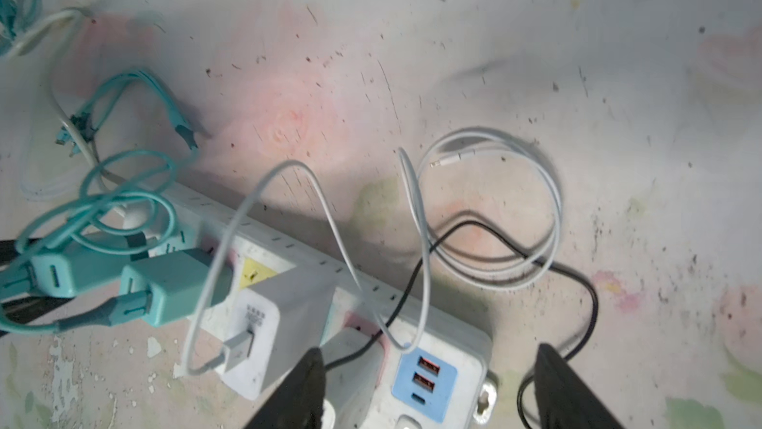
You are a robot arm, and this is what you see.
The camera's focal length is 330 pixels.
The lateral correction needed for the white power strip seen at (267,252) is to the left.
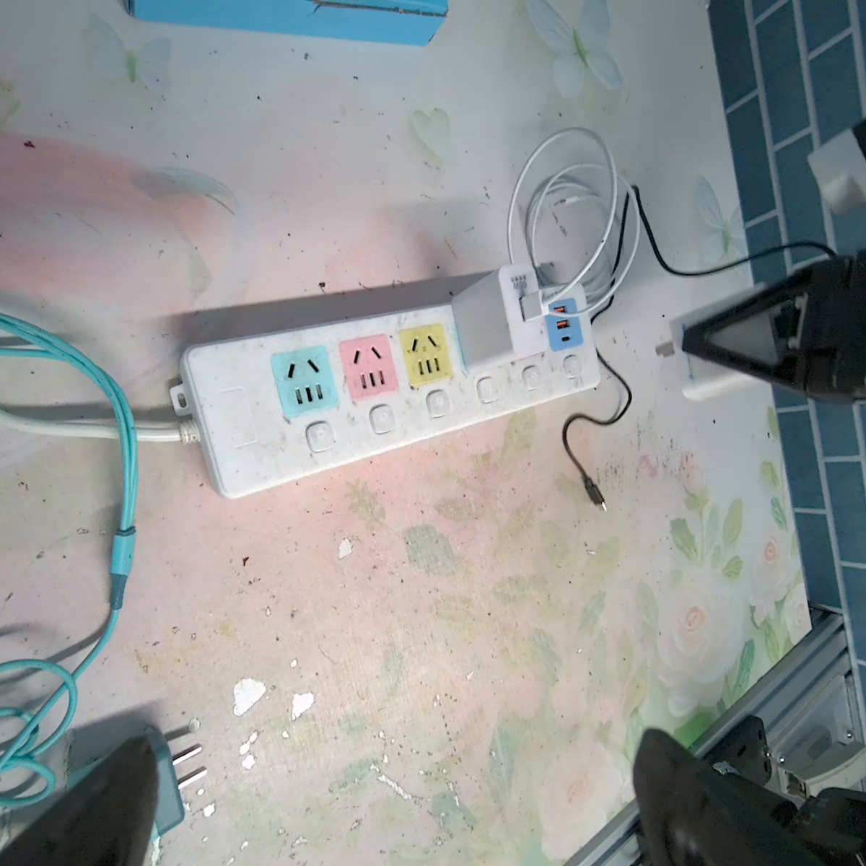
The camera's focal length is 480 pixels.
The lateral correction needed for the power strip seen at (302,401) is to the left.
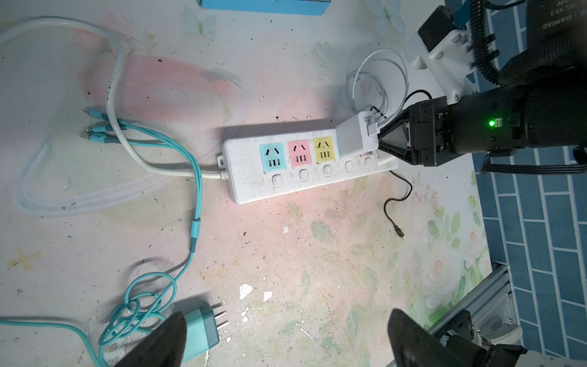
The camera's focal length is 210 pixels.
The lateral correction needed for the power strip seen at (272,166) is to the left.
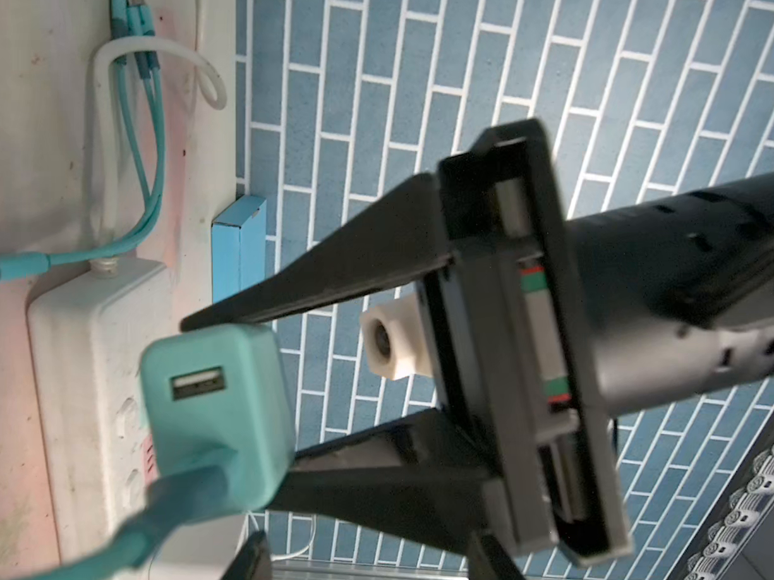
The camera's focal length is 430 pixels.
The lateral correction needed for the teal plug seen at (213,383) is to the left.
